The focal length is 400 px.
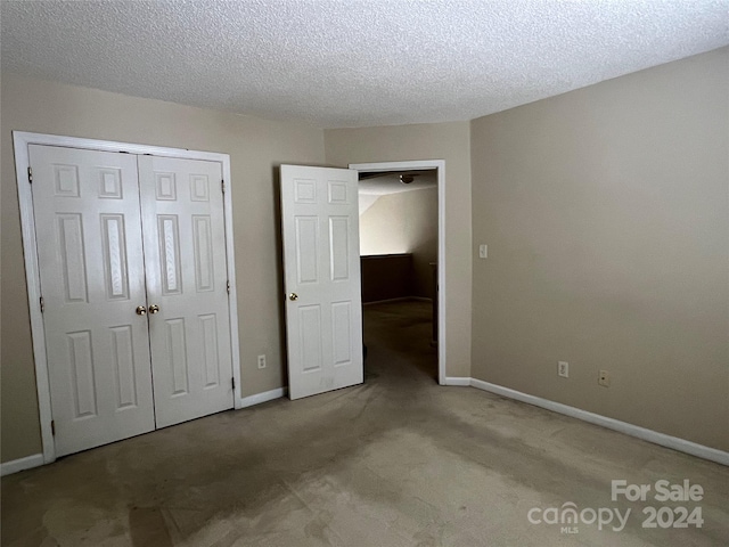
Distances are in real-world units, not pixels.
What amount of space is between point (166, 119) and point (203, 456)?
2.33 metres

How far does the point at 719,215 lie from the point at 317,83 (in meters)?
2.51

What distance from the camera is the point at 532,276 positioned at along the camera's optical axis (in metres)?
3.18

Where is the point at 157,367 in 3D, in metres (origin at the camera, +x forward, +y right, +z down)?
(2.89, -1.50, 0.68)

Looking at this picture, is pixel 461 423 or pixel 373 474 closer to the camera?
pixel 373 474

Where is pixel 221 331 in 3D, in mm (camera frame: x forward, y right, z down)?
(3176, -1144, 460)

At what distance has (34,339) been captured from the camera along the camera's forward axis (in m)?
2.43

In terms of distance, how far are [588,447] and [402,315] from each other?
493cm

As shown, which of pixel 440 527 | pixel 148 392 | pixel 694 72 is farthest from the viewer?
pixel 148 392

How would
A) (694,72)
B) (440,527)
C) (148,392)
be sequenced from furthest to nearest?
1. (148,392)
2. (694,72)
3. (440,527)

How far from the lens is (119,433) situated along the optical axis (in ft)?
9.00

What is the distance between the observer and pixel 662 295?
2.49m

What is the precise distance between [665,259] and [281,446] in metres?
2.73

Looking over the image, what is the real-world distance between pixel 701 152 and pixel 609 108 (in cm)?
61

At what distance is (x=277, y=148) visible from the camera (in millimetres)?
3416

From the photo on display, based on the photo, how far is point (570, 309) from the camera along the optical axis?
2.96 m

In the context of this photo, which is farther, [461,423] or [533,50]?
[461,423]

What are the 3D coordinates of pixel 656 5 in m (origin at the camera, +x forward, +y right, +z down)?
(1.76, 1.29, -1.19)

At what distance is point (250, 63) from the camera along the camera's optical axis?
2.24 meters

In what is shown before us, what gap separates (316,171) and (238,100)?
0.84m

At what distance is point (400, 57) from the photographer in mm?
2215

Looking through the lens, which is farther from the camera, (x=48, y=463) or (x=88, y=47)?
(x=48, y=463)

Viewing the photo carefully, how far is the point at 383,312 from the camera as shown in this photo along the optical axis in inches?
302
